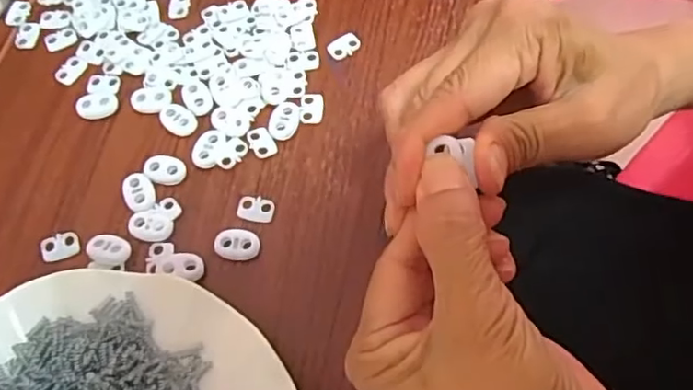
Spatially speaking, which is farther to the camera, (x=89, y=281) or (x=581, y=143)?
(x=89, y=281)

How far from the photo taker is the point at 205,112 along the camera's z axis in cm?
34.0

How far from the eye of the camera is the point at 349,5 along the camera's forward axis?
1.211 ft

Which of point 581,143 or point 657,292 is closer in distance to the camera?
point 581,143

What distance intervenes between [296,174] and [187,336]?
0.100 m

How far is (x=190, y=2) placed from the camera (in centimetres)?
37.6

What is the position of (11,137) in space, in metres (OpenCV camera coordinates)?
(-0.192, -0.033, 0.348)

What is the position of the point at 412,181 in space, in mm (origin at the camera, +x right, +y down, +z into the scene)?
(24, -5, 216)

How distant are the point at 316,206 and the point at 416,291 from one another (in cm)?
10.7

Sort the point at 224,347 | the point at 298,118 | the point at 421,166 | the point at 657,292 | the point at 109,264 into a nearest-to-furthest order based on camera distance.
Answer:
1. the point at 421,166
2. the point at 224,347
3. the point at 109,264
4. the point at 298,118
5. the point at 657,292

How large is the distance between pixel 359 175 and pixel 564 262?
0.569 feet

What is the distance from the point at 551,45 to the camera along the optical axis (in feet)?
0.728

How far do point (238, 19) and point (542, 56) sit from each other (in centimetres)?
20.5

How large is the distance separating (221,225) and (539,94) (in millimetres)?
169

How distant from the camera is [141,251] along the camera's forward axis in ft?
1.015

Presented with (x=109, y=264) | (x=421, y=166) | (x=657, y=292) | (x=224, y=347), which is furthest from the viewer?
(x=657, y=292)

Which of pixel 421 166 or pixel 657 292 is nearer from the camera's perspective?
pixel 421 166

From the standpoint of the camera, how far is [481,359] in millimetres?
183

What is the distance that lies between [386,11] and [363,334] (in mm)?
219

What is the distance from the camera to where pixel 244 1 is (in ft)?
1.215

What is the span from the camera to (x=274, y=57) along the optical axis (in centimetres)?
35.1

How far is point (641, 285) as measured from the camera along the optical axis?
1.272 feet

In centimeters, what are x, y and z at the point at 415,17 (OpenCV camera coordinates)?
(4.2, -10.7, 36.7)
